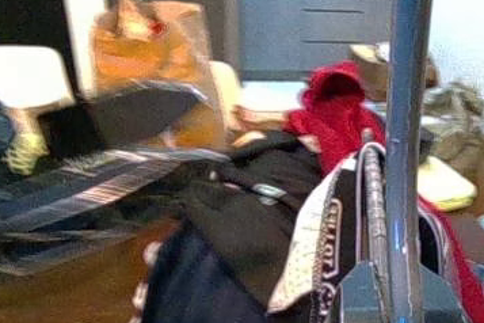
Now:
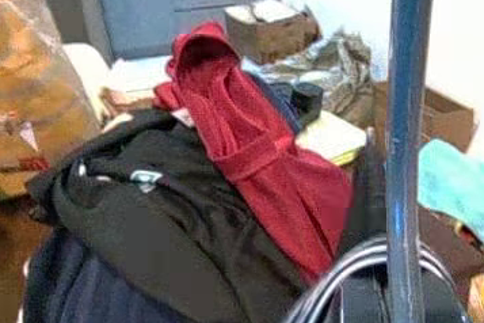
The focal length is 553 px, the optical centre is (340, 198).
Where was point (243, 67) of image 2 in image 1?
[364, 103]
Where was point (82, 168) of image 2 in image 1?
[212, 174]
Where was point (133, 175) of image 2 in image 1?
[255, 187]
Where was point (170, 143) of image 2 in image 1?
[292, 164]
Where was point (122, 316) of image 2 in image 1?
[226, 310]
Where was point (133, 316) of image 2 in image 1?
[235, 312]
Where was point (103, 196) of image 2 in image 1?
[227, 201]
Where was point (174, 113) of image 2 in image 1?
[300, 138]
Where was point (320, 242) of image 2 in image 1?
hidden
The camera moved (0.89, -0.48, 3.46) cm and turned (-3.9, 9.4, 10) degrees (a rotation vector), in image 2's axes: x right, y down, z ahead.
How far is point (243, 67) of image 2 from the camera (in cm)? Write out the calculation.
In image 1: (364, 103)
Lens distortion: small
Without the rotation = (364, 103) rotated by (3.9, -9.4, -10) degrees = (252, 68)
Disparity in x = 252 - 243 = 9 px, too small to triangulate
Depth by eye: about 59.1 cm
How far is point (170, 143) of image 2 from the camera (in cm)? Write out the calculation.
In image 1: (292, 164)
Lens distortion: small
Without the rotation = (292, 164) rotated by (3.9, -9.4, -10) degrees = (189, 142)
Disparity in x = 189 - 170 = 19 px
Pixels from centre = 189 - 340 = -151 px
Depth = (focal length * move right - pixels from centre * move ahead) / disparity = (553 * 0.89 - (-151) * 3.46) / 19 = (492.17 - (-522.46)) / 19 = 1014.63 / 19 = 53.4 cm
